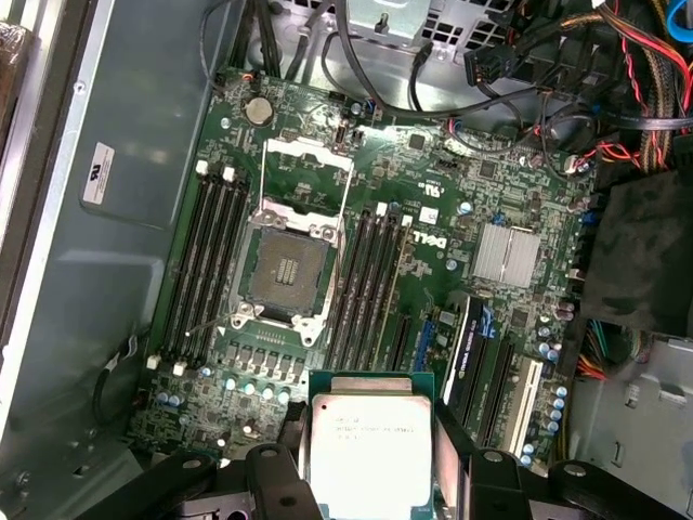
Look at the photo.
Operator: Guess how far the surface at x=439, y=341 is from the lens. (in mm) A rough figure will do.
Robot: 287 millimeters.
Operator: How far into the scene is the surface at x=240, y=428, counting from the camera (mm)? A rough figure will do.
Robot: 326 millimeters.
Operator: Can you measure the surface at x=439, y=341 to the surface at x=474, y=39 (mm)? A rough figure will do.
Robot: 229 millimeters.
Operator: Compute the depth of the surface at x=474, y=39 in camera coordinates. (in mm) A rough figure will do.
Robot: 324 millimeters.
